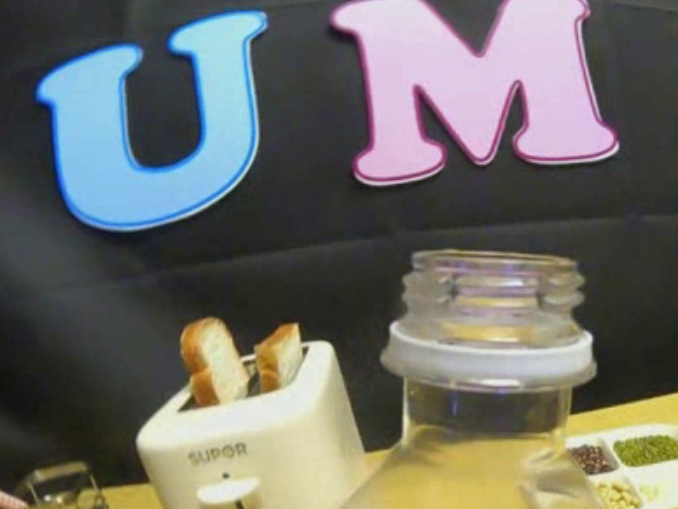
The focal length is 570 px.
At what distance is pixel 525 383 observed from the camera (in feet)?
0.253

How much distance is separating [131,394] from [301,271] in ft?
0.873

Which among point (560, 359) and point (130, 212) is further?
point (130, 212)

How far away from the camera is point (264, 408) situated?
29.7cm

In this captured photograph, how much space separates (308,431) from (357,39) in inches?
23.02

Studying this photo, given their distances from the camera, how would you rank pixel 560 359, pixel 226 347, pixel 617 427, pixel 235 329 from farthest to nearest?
pixel 235 329, pixel 617 427, pixel 226 347, pixel 560 359

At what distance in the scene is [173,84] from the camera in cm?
68.3

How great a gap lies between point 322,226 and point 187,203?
0.165 meters

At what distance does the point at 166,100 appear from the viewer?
0.681 m

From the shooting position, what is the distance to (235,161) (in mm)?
677

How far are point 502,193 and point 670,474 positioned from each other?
1.431 feet

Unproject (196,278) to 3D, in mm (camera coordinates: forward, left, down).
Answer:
(666, 168, 26)

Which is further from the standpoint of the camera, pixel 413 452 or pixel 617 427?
pixel 617 427

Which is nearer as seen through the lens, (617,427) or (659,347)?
(617,427)

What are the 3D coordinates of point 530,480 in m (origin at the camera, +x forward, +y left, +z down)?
(0.078, -0.029, 0.040)

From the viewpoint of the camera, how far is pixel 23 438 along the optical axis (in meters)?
0.641

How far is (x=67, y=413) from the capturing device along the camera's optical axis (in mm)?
646

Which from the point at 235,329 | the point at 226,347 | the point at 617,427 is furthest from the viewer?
the point at 235,329

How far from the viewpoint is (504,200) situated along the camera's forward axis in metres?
0.685

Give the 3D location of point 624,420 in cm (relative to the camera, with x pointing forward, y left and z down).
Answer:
(51.1, -29.2, 18.9)

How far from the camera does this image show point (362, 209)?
0.679 m

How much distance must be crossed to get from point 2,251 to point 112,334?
207mm

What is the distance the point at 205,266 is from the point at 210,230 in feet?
0.161
